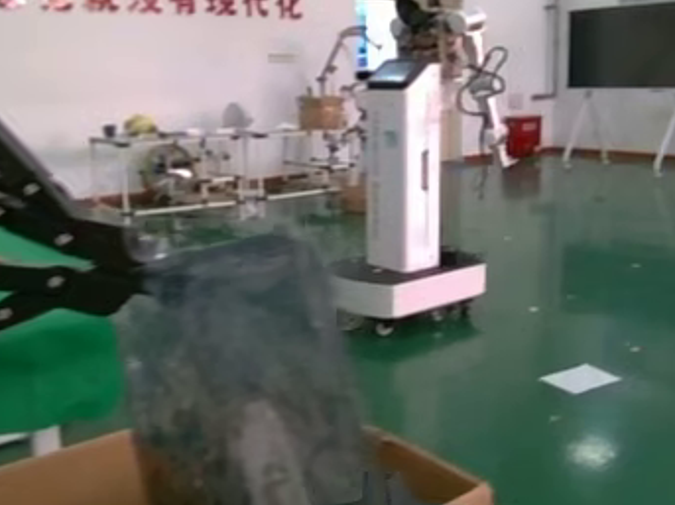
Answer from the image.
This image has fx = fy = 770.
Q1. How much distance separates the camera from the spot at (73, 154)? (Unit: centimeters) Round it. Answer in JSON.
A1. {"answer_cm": 560}

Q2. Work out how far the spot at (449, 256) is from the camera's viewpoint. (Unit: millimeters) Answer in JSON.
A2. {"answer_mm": 3586}

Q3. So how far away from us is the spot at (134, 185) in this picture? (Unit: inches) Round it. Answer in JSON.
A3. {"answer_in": 223}

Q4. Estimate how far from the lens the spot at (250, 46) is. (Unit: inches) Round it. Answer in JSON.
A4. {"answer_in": 244}

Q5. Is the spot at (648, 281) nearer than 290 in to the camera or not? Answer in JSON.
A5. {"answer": true}

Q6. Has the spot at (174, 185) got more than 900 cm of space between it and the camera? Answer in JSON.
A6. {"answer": false}

